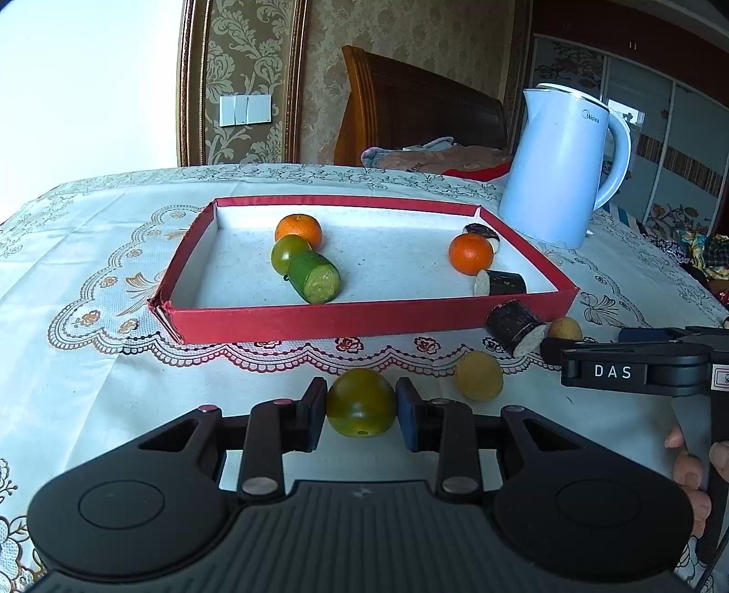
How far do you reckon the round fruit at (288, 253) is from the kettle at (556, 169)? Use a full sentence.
Taking depth into account, the round fruit at (288, 253) and the kettle at (556, 169) are 38.4cm apart.
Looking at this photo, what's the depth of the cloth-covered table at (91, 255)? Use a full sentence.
The depth of the cloth-covered table at (91, 255) is 27.8cm.
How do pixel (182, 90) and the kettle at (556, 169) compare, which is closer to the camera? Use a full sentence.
Weighing pixel (182, 90) against the kettle at (556, 169) for camera distance, the nearer is the kettle at (556, 169).
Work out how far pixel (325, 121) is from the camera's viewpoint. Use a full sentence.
Measured from the camera, pixel (325, 121) is 114.6cm away.
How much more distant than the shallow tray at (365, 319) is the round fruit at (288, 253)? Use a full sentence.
The difference in camera distance, the round fruit at (288, 253) minus the shallow tray at (365, 319), is 4.3cm.
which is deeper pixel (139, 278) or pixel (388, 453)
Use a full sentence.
Of the pair pixel (139, 278) and pixel (388, 453), the one farther out is pixel (139, 278).
